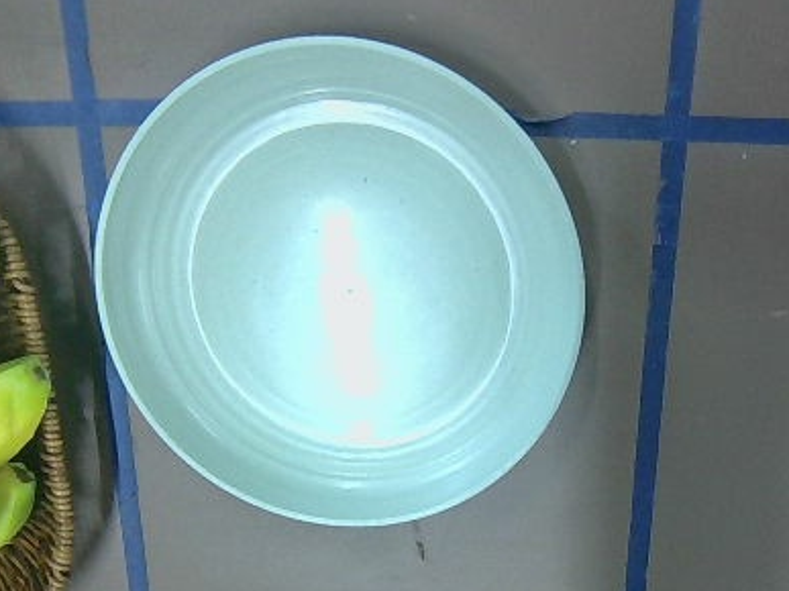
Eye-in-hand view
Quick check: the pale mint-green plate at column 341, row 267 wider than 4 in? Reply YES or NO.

YES.

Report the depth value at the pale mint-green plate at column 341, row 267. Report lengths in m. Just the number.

0.396

